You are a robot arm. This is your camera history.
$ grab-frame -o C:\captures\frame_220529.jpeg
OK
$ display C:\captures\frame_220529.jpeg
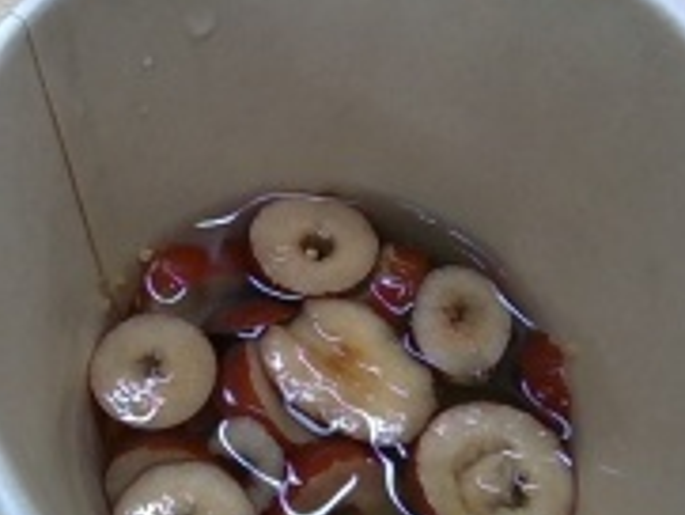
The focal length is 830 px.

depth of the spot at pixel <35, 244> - 0.087 metres
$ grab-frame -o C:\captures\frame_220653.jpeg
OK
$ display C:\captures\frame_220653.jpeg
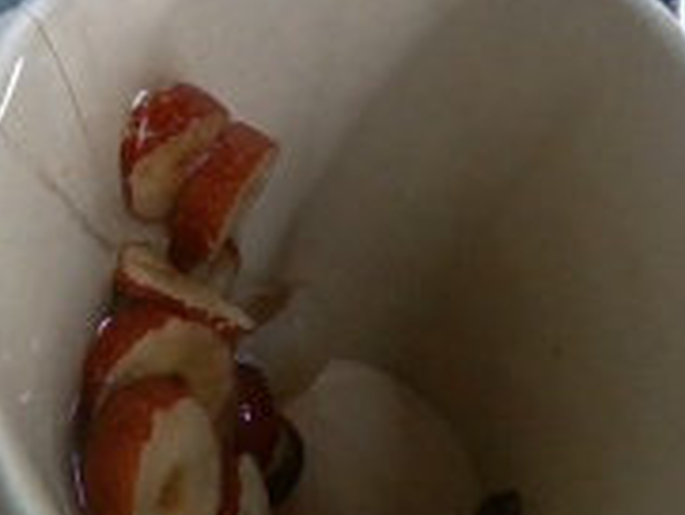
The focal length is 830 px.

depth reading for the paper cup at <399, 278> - 0.144 metres
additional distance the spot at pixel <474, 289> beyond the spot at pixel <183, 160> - 0.030 metres
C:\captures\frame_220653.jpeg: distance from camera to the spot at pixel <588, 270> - 0.102 metres
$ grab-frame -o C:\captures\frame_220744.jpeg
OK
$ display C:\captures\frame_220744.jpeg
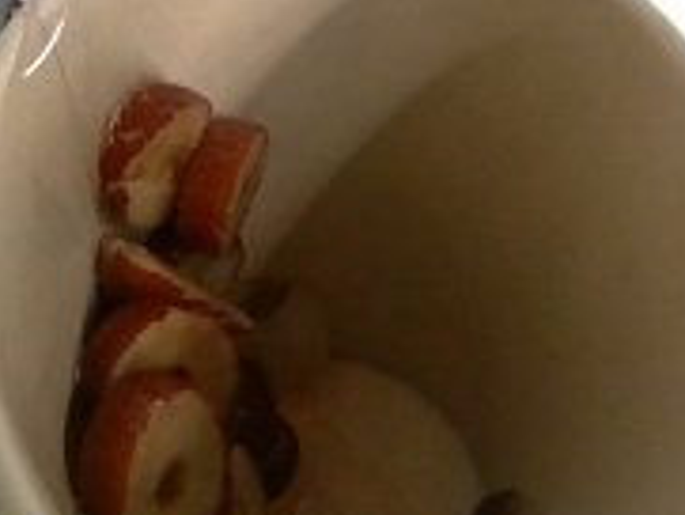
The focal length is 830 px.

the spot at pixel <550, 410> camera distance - 0.114 metres
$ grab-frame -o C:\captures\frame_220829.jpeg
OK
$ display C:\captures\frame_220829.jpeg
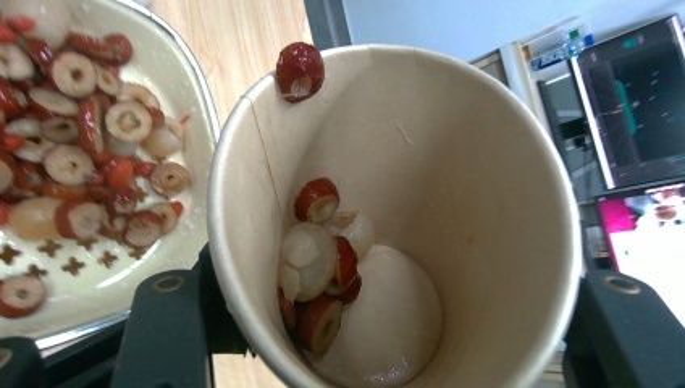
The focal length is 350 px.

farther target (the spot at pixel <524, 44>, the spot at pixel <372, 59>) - The spot at pixel <524, 44>
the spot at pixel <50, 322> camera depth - 0.130 metres
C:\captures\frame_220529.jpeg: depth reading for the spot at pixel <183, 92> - 0.107 metres
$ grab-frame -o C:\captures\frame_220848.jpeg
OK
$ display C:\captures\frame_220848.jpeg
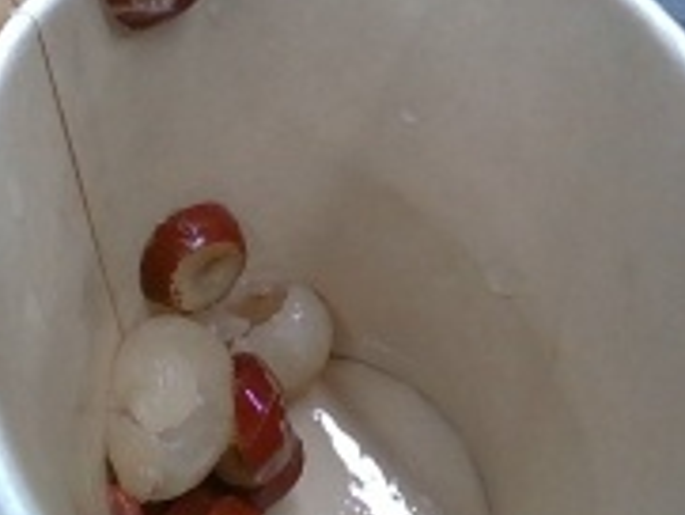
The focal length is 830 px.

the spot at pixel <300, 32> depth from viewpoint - 0.115 metres
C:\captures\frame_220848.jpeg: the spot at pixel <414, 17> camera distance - 0.112 metres
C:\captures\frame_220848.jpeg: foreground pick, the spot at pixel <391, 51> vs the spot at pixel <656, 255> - The spot at pixel <656, 255>
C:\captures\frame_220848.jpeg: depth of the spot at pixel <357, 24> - 0.115 metres
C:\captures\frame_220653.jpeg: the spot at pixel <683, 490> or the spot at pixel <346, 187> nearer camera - The spot at pixel <683, 490>
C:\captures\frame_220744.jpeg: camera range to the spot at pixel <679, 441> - 0.085 metres
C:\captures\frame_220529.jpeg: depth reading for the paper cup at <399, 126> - 0.126 metres
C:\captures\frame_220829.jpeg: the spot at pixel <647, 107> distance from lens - 1.303 metres
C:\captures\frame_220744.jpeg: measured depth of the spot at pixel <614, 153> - 0.099 metres
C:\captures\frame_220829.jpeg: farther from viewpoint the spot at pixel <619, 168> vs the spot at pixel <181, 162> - The spot at pixel <619, 168>
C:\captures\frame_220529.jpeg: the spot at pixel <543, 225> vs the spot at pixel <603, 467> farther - The spot at pixel <543, 225>
